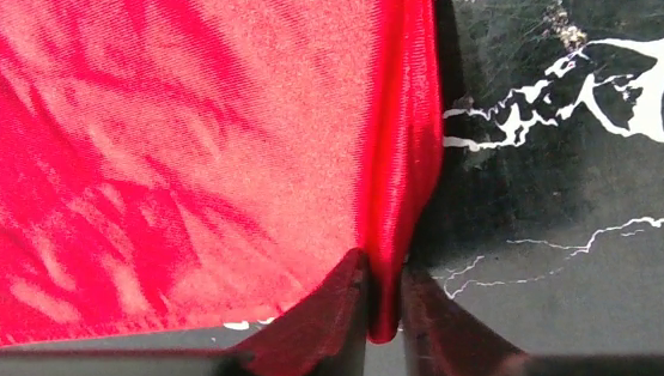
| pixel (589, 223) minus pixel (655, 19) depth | 2.6 cm. |
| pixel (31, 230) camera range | 20.1 cm. |
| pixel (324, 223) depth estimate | 15.2 cm. |
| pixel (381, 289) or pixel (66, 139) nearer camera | Pixel (381, 289). |
